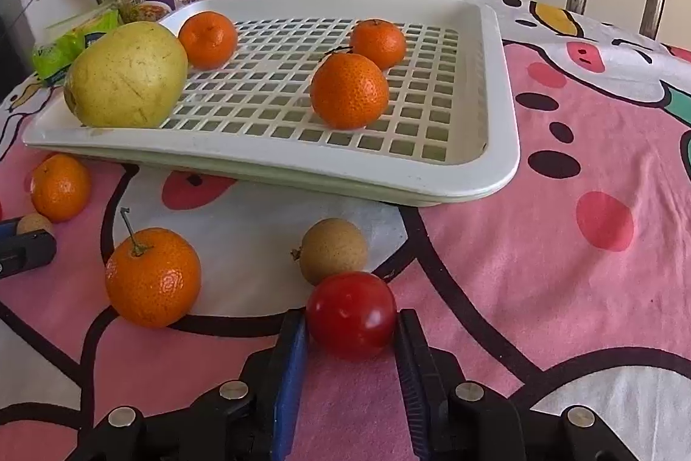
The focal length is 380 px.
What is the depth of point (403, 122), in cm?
19.1
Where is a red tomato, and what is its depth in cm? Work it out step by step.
Location: (351, 310)
Endpoints: (306, 316), (395, 316)
Size in pixels = 395 - 306 = 89 px
Real size ~ 2.8 cm
Depth = focal length * real size / size in pixels = 380 * 2.8 / 89 = 12.0 cm
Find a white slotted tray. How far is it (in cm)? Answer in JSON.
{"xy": [442, 142], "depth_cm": 17.9}
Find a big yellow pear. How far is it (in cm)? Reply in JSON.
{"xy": [128, 80], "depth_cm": 15.8}
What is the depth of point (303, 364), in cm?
11.0
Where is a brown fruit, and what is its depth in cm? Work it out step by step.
Location: (335, 247)
Endpoints: (296, 259), (364, 238)
Size in pixels = sqrt((364 - 296)**2 + (259 - 238)**2) = 71 px
Real size ~ 2.6 cm
Depth = focal length * real size / size in pixels = 380 * 2.6 / 71 = 13.9 cm
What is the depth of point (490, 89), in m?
0.17
